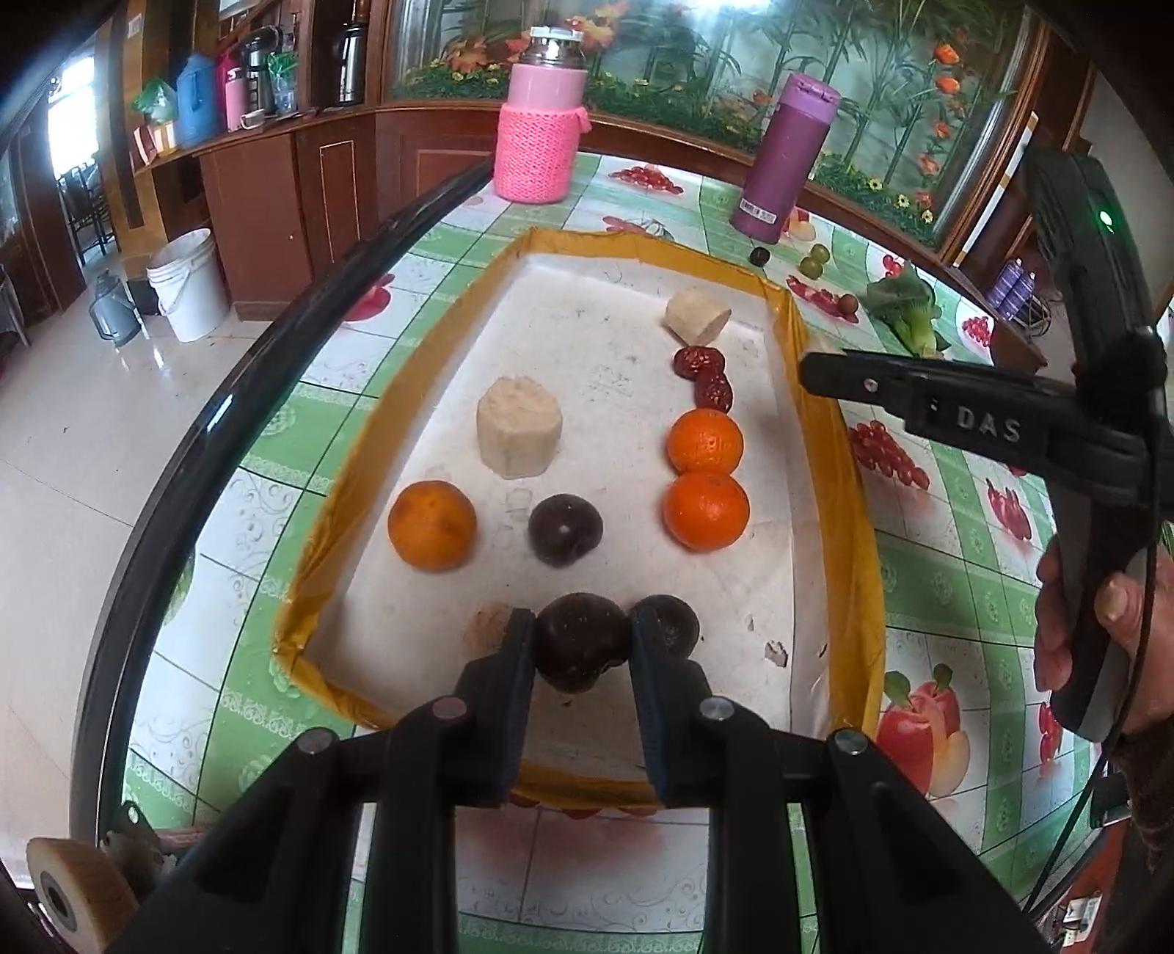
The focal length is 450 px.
**Question:** How wide is the larger pale chunk at (519, 435) from the gripper's point of view?
a. 33 mm b. 233 mm c. 63 mm d. 122 mm
**Answer:** a.

**Question:** Given the dark fruit and the purple bottle, return the one closer to the camera.
a. the purple bottle b. the dark fruit
**Answer:** b.

**Question:** For a two-finger grasp, how wide is the dark fruit?
a. 89 mm b. 28 mm c. 50 mm d. 16 mm
**Answer:** b.

**Question:** Please tell me whether the pale cut chunk at (695, 314) or the pink knit-sleeved flask is farther from the camera.
a. the pink knit-sleeved flask b. the pale cut chunk
**Answer:** a.

